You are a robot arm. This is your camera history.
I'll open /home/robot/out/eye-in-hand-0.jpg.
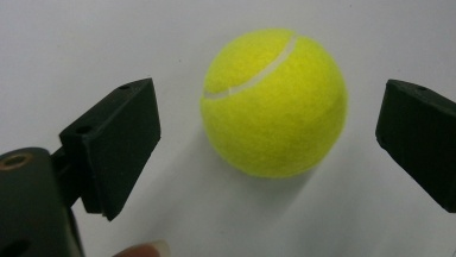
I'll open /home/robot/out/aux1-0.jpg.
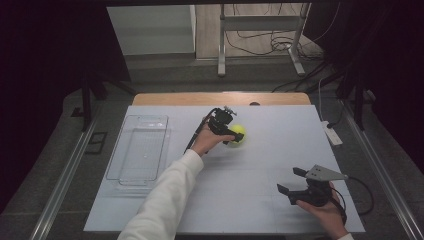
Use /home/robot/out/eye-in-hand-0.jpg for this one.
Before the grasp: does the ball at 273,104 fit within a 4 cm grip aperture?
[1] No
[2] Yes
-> [1] No
